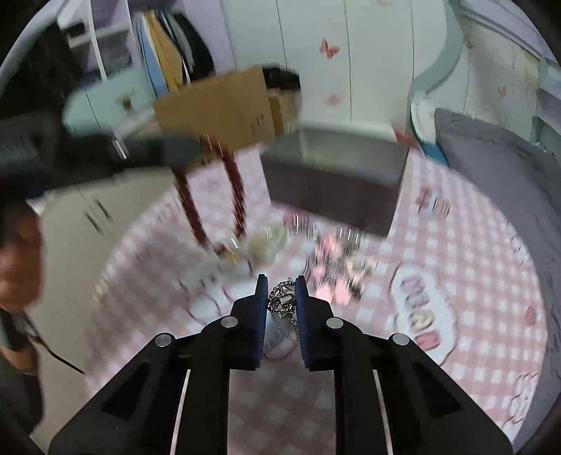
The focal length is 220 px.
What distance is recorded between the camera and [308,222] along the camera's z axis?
0.228 m

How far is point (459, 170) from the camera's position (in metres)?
0.607

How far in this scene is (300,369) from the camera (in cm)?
13.0

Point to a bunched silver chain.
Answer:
(282,298)

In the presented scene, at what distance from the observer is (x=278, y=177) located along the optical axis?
0.718ft

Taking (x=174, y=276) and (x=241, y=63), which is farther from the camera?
(x=241, y=63)

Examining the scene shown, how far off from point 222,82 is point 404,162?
0.704 m

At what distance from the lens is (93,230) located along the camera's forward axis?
624mm

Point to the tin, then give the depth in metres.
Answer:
[333, 189], 0.189 metres

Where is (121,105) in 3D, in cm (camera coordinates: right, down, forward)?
(-73.0, -57.3, 68.2)

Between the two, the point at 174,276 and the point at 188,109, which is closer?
the point at 174,276

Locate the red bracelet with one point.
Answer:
(210, 200)

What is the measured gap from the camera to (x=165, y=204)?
0.986 feet

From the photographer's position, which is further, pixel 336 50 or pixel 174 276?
pixel 336 50

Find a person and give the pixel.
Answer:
[18, 252]

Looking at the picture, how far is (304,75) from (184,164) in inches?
54.45

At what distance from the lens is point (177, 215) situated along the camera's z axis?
10.87 inches

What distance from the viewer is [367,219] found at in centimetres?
19.0

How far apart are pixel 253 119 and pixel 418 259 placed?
0.843 m

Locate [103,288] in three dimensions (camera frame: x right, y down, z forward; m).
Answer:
(-0.227, 0.077, 0.203)

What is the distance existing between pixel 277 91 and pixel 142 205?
887mm
